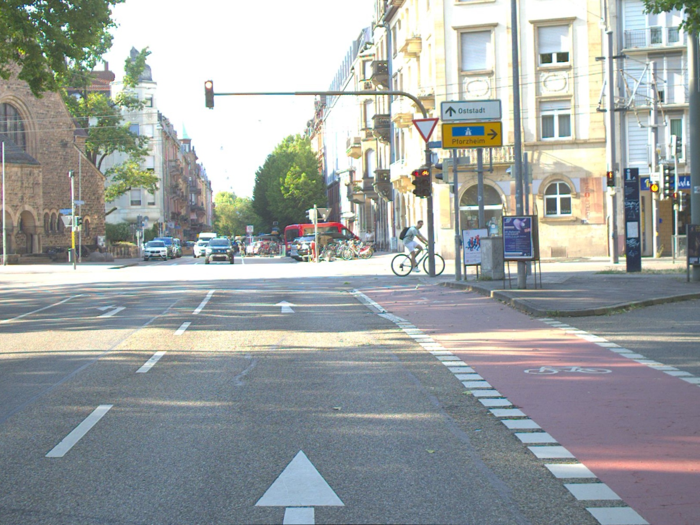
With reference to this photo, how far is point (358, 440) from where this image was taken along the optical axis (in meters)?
10.7

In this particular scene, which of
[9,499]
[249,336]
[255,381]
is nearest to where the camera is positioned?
[9,499]

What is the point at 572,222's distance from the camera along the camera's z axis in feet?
240

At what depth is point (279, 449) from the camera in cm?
1020

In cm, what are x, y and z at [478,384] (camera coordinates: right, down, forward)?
(121, 115, 1417)

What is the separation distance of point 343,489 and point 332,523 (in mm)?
968

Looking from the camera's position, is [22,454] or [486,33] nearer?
[22,454]

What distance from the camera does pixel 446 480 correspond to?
29.6ft

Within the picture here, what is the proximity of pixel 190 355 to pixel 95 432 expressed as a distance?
6.83 meters

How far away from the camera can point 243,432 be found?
10999mm

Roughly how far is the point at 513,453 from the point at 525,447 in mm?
234

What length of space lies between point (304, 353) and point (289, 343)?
159 centimetres

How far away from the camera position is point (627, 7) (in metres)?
72.0

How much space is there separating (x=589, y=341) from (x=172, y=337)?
580 centimetres

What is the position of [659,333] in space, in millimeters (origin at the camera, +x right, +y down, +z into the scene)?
(4145, 943, 20118)

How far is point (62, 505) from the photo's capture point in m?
8.17

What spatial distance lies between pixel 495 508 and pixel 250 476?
1790 mm

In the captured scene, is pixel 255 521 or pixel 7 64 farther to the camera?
pixel 7 64

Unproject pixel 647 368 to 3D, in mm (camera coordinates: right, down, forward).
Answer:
(3095, 1093, 15621)

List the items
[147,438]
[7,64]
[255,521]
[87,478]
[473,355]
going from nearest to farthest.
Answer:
[255,521], [87,478], [147,438], [473,355], [7,64]

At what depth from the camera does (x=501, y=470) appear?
30.7 feet

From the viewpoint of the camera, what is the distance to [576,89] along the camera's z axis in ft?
239

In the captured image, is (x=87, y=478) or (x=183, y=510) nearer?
(x=183, y=510)
